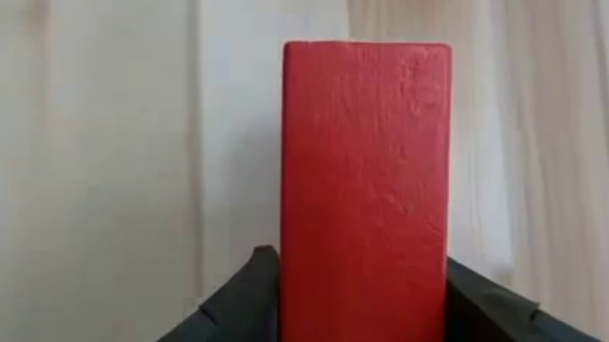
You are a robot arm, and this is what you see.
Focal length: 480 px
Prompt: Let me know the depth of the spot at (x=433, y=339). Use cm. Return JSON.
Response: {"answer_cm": 8.5}

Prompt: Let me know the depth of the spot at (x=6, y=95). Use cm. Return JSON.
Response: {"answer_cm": 13.6}

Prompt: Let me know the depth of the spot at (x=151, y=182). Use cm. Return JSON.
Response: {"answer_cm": 13.4}

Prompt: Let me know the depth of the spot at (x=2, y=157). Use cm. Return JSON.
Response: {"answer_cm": 13.3}

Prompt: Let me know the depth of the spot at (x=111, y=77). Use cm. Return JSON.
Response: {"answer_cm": 13.8}

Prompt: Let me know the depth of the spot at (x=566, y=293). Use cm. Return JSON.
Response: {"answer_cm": 13.6}

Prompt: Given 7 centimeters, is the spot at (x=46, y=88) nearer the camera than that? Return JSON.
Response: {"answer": false}

